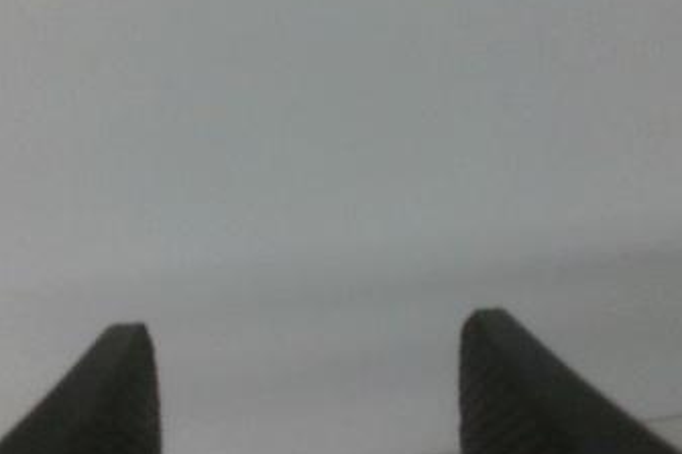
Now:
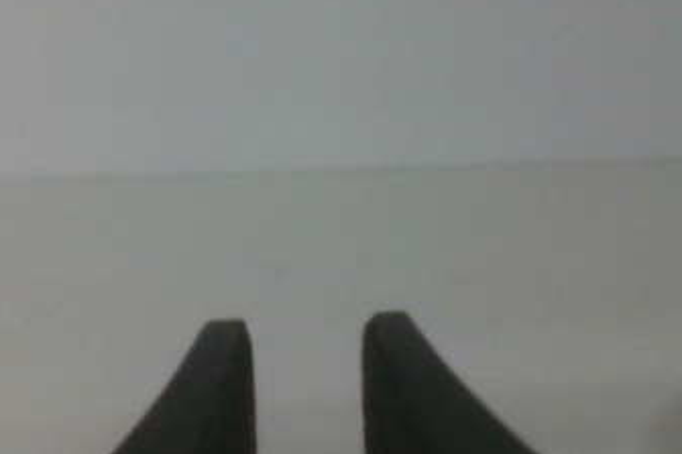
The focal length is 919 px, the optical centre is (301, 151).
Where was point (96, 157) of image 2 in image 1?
out of view
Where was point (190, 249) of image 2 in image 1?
out of view
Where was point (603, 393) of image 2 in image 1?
out of view
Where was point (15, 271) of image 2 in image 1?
out of view
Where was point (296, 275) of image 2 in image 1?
out of view
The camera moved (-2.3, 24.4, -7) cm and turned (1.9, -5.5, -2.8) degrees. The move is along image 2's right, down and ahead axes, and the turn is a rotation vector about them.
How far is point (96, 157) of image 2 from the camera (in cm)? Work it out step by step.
In image 1: out of view, so can't triangulate
Depth ≈ 64.1 cm
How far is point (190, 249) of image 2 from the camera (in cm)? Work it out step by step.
In image 1: out of view, so can't triangulate
Depth ≈ 59.1 cm
